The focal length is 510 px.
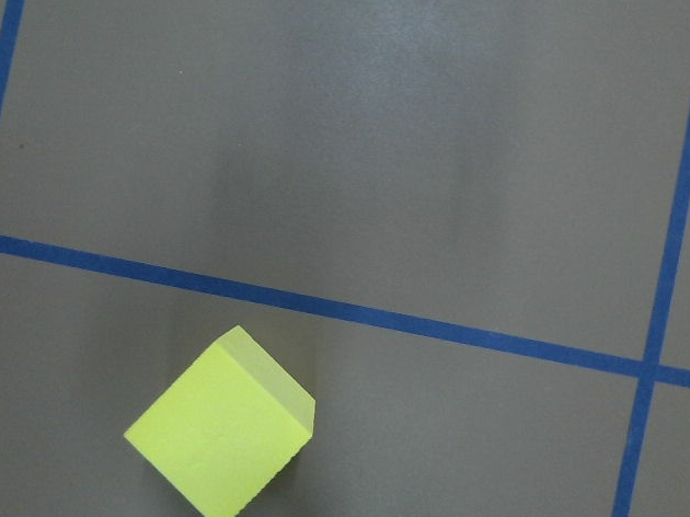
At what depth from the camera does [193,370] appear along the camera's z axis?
0.230 meters

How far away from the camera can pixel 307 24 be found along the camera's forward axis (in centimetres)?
29.1

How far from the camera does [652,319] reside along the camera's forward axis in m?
0.298

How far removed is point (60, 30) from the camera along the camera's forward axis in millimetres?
287

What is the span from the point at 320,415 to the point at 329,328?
0.051 metres

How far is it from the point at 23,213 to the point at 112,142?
0.065 meters

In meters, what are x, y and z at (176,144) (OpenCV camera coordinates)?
(-0.096, -0.066, 0.289)

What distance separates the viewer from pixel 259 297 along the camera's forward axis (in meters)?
0.291

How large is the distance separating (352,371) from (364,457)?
50 mm

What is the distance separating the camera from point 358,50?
29.2 centimetres

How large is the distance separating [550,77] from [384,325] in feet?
0.572

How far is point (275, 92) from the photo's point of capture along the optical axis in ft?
0.954

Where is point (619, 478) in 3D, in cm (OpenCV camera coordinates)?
(16.2, 13.0, 29.8)

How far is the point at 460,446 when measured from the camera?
29.5 centimetres

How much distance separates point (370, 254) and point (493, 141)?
0.097 m

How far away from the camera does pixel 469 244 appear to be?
0.966 feet

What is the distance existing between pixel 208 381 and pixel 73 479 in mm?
131

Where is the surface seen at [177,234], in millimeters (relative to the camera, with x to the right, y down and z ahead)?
(-96, -14, 290)
